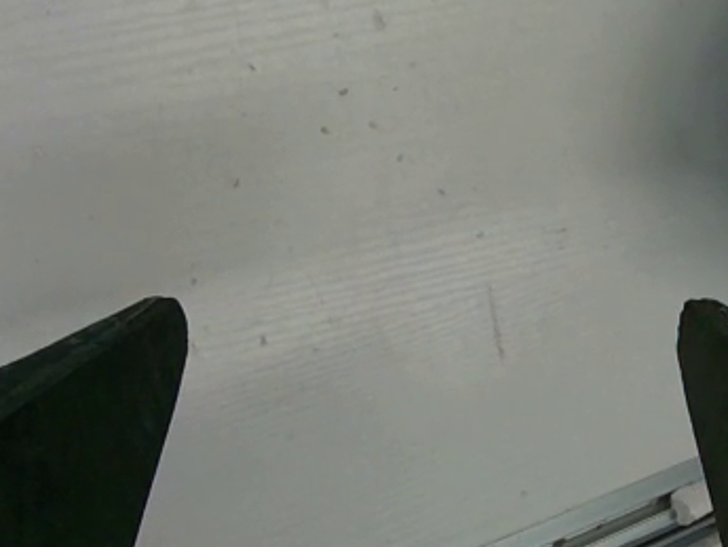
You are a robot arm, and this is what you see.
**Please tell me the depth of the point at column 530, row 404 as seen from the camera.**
33.3 centimetres.

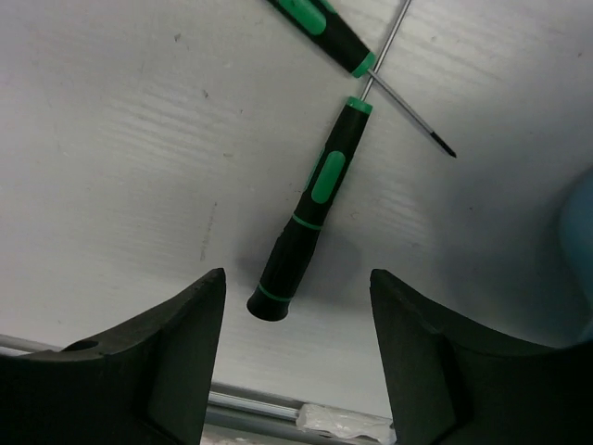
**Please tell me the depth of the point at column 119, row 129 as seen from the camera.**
14.0 centimetres.

